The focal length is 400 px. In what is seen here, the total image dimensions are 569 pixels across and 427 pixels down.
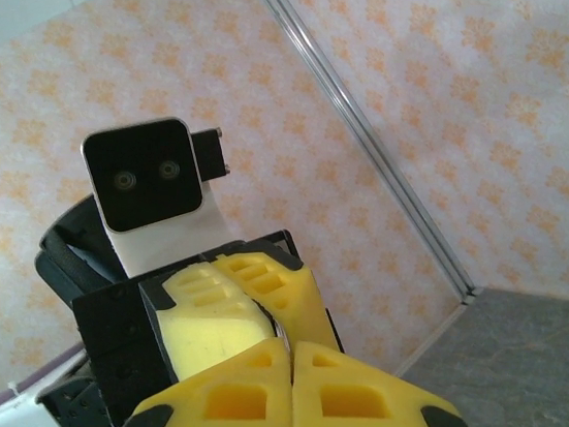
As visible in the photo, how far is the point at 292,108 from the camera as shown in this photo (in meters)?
0.850

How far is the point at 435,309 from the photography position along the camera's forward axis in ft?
3.019

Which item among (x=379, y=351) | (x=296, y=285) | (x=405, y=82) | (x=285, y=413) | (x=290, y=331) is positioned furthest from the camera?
(x=379, y=351)

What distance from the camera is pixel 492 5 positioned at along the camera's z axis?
0.493 m

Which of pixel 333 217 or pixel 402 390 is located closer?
pixel 402 390

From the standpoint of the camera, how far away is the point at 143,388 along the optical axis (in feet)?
0.537

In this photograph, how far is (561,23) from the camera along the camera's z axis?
0.441 m

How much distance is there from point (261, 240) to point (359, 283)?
736mm

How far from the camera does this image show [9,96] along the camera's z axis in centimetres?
71.1

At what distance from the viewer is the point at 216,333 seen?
0.109 metres

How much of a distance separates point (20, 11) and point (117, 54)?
6.960ft

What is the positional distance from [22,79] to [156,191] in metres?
0.719

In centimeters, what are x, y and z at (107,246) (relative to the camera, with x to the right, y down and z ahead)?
(-10.1, 1.9, 23.3)

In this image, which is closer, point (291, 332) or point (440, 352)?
point (291, 332)

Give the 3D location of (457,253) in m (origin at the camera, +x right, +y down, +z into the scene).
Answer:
(0.391, 0.091, 0.896)

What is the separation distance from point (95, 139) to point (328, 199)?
2.378ft

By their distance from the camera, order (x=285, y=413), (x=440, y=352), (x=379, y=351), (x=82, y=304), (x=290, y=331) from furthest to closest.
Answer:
(x=379, y=351)
(x=440, y=352)
(x=82, y=304)
(x=290, y=331)
(x=285, y=413)

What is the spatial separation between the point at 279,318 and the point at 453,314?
2.820 feet

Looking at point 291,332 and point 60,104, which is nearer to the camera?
point 291,332

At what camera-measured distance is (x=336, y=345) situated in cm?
12.4

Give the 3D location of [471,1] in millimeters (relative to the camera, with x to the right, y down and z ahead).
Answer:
(243, -276, 511)

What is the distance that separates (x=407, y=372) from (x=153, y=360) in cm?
75.0

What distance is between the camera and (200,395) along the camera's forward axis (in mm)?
68
